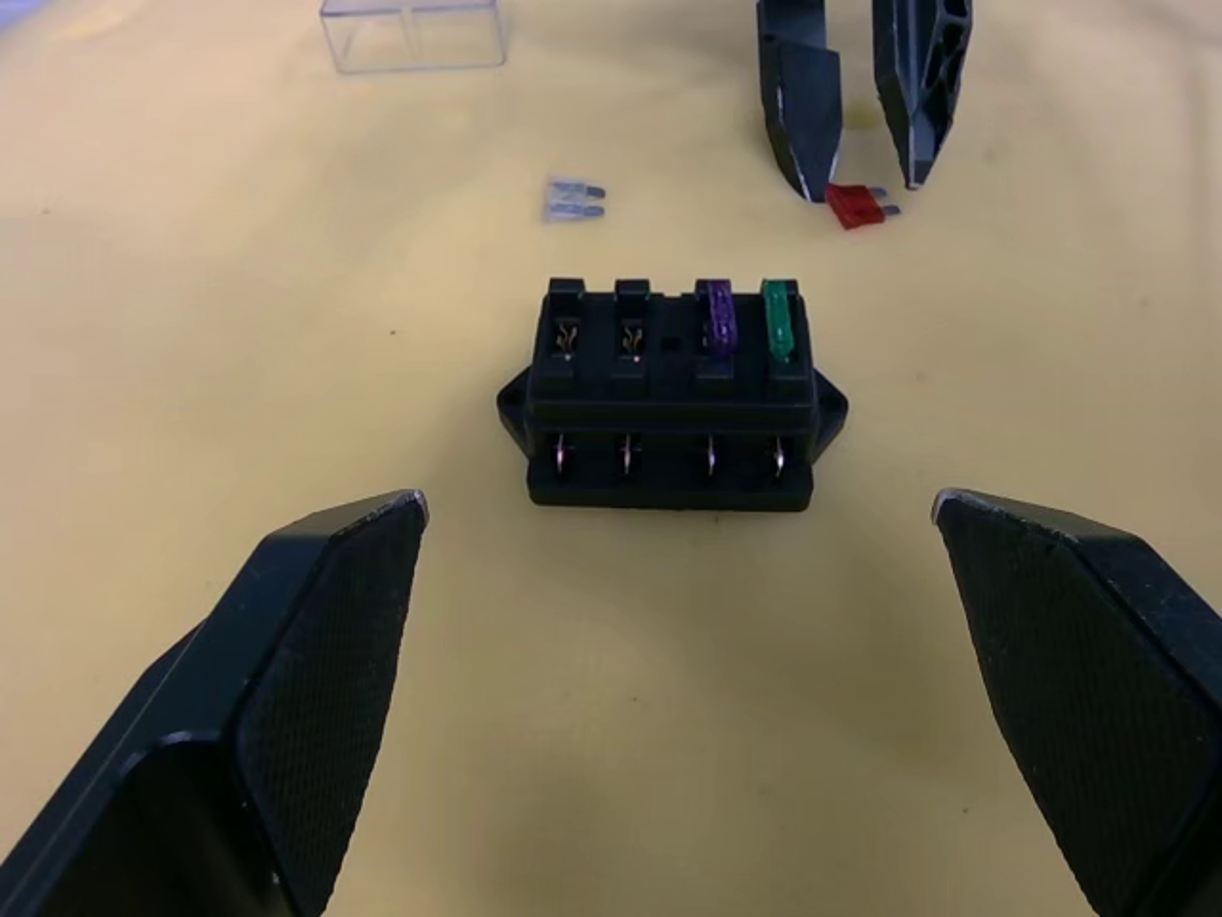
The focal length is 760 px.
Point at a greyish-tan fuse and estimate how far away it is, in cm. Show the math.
Pixel: (569, 197)
Opposite edges: (545, 200), (604, 200)
Span in the image = 604 - 545 = 59 px
True span: about 1.9 cm
Depth = focal length * true span / span in the image = 760 * 1.9 / 59 = 24.5 cm
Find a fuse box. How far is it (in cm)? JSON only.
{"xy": [669, 396], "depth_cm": 16.0}
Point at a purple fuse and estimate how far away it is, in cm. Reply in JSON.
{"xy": [720, 316], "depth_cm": 16.0}
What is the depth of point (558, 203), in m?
0.239
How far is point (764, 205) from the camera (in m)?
0.238
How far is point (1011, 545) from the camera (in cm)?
8.5
